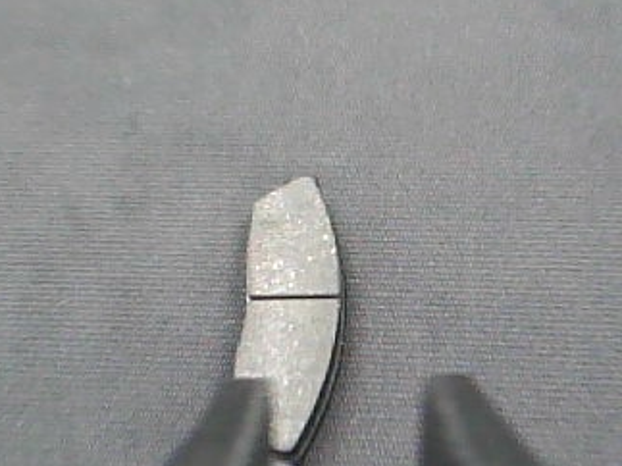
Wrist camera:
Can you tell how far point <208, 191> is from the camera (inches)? It's about 14.4 in away.
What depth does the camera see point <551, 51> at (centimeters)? 37.6 cm.
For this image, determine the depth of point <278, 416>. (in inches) About 12.3 in.
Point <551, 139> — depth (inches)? 14.1 in.
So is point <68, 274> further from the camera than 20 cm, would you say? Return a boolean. true
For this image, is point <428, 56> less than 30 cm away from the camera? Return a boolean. false
